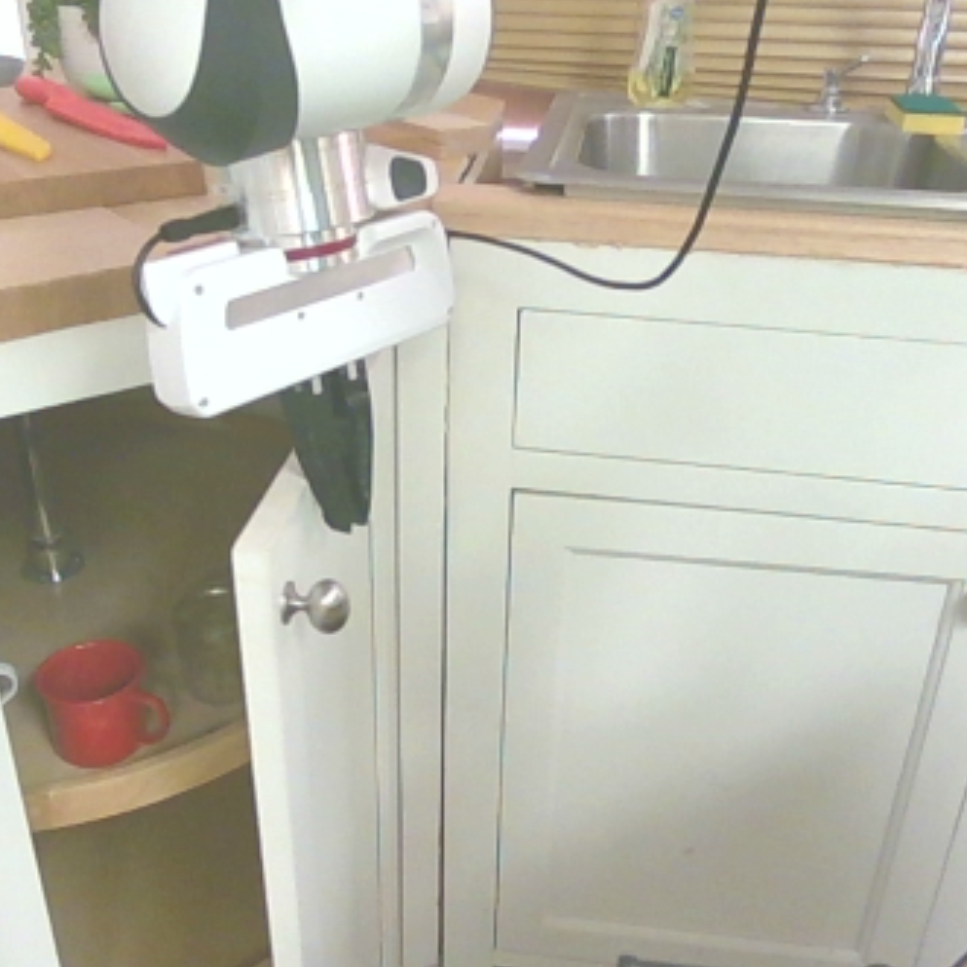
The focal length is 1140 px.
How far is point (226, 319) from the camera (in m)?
0.575
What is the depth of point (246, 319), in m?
0.581
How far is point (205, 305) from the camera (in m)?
0.561
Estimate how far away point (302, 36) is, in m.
0.439
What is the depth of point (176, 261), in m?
0.561
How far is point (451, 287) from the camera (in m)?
0.686
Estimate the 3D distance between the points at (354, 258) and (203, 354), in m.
0.114
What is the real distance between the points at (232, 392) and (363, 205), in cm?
12.0
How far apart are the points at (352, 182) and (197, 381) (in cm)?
12.9
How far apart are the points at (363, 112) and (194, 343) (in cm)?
14.4
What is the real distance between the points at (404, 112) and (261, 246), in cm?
10.9
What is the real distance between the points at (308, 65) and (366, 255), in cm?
19.4
